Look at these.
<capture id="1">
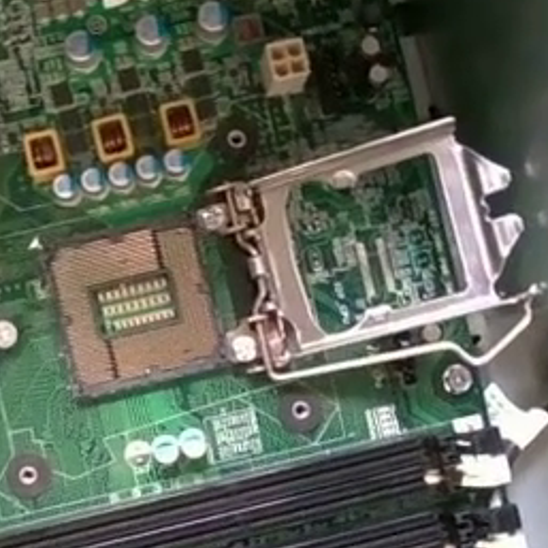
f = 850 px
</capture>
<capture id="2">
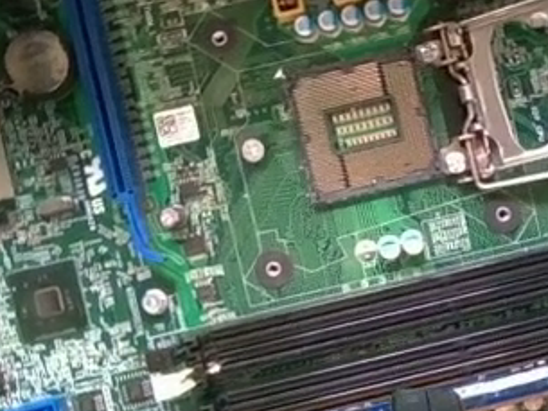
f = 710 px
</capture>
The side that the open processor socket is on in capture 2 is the right.
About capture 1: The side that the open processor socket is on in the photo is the left.
